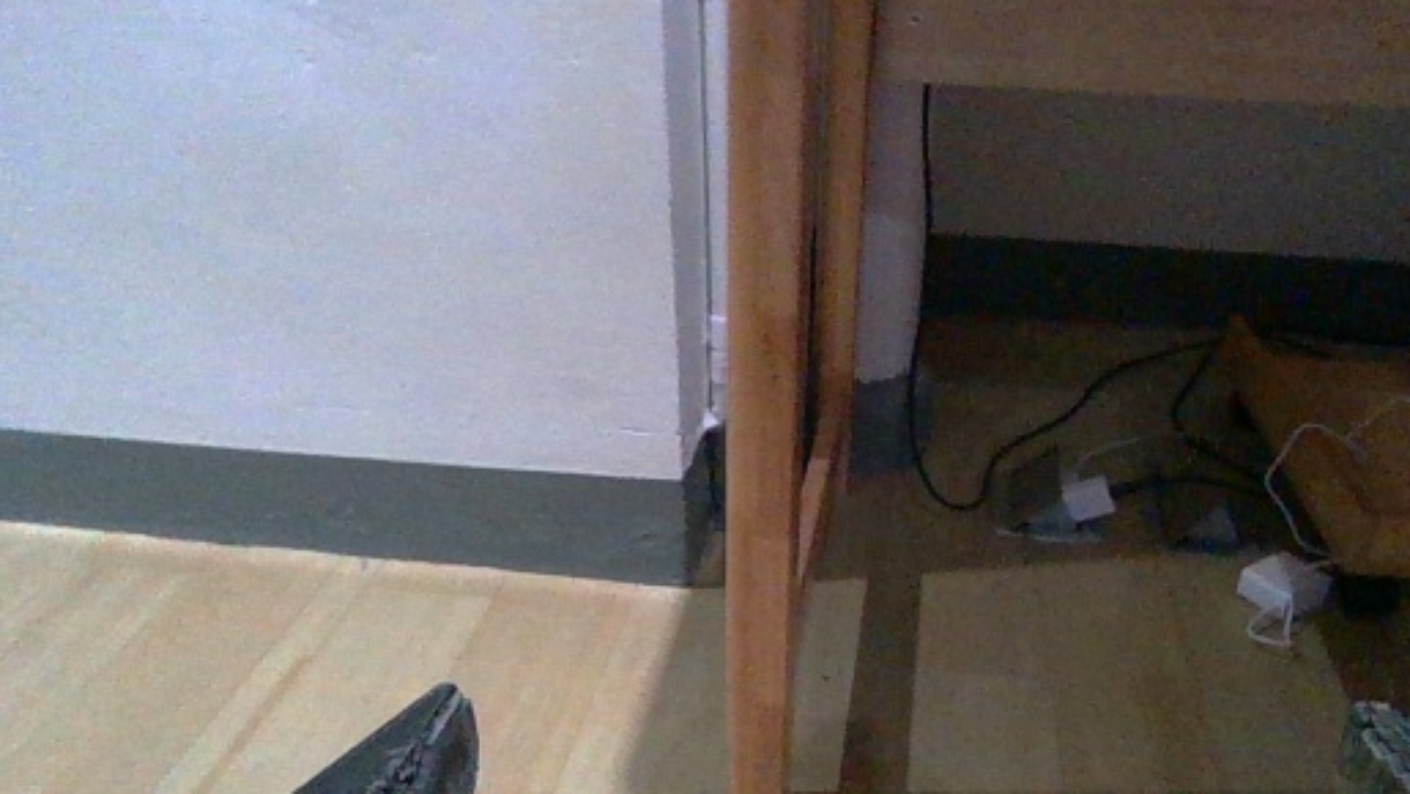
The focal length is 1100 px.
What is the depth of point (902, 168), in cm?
98.4
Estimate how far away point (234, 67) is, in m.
0.75
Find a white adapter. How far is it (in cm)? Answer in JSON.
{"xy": [1288, 587], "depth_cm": 96.0}
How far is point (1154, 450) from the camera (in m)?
1.21
